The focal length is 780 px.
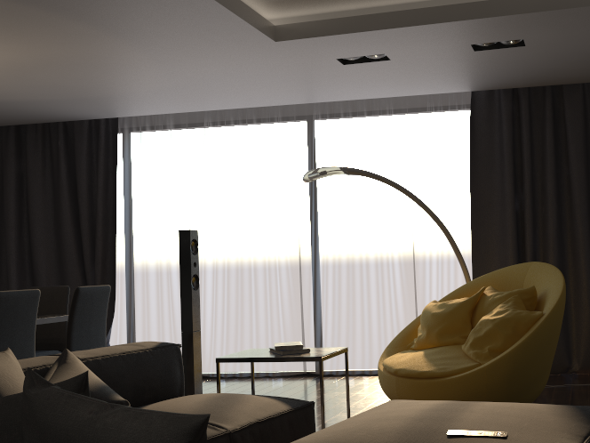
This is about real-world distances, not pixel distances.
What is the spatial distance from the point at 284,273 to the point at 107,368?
153 inches

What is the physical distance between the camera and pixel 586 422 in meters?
2.85

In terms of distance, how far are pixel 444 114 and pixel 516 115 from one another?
749 mm

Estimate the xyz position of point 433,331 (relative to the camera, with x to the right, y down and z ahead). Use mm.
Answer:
(939, 749, 5255)

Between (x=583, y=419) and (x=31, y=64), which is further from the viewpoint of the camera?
(x=31, y=64)

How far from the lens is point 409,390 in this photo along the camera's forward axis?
4.76 metres

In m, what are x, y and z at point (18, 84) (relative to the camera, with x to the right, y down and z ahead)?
(-2.07, -1.04, 6.25)

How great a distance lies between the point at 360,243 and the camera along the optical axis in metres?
7.41

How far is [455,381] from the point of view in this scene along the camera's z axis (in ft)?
14.6

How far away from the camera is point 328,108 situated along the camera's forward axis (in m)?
7.54

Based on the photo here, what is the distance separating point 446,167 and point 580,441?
15.8ft

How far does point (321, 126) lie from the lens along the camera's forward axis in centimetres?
756

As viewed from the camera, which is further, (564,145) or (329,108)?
(329,108)

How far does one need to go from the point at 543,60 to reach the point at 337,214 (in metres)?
2.54

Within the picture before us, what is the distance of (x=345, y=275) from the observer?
740 centimetres

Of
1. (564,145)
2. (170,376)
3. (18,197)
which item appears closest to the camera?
(170,376)

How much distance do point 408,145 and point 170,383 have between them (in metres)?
3.96

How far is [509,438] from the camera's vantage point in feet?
8.45

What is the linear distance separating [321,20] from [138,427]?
12.5 ft

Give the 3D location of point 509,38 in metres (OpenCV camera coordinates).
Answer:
(1.43, -1.22, 5.09)

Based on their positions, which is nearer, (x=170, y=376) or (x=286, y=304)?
(x=170, y=376)

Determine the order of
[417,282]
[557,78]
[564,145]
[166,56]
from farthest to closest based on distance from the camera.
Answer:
[417,282] > [564,145] > [557,78] > [166,56]

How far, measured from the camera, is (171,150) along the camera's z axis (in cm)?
795
